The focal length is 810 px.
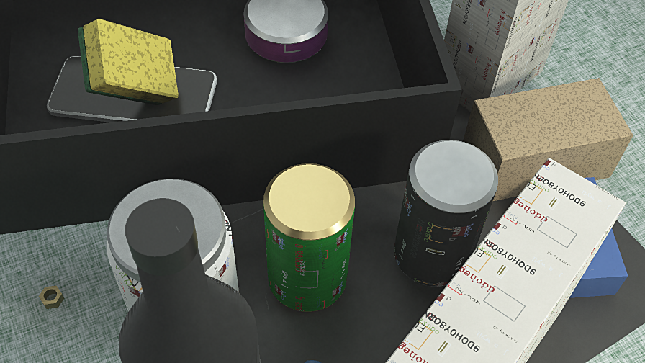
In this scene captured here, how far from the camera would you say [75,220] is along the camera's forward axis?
2.290 ft

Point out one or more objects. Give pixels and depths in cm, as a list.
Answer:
- can [286, 28]: 79.4 cm
- box [548, 130]: 69.5 cm

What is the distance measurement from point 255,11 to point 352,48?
105 millimetres

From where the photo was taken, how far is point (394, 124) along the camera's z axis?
0.67 meters

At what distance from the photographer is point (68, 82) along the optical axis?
78.2 centimetres

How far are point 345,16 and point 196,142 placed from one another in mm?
288

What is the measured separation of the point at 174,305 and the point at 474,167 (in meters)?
0.29

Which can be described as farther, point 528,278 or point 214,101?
point 214,101

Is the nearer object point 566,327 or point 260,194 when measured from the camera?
point 566,327

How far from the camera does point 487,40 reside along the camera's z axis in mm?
710

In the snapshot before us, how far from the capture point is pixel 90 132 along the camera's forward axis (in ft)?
2.00

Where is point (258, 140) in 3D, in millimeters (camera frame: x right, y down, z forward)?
(-51, -33, 652)

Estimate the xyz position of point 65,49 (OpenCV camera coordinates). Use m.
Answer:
(-0.260, -0.134, 0.818)

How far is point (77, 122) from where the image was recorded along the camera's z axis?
2.508 ft

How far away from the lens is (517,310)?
1.587 feet

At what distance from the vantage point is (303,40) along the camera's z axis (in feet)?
2.59

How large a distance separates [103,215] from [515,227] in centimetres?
36.2

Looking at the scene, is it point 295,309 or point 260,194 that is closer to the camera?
point 295,309
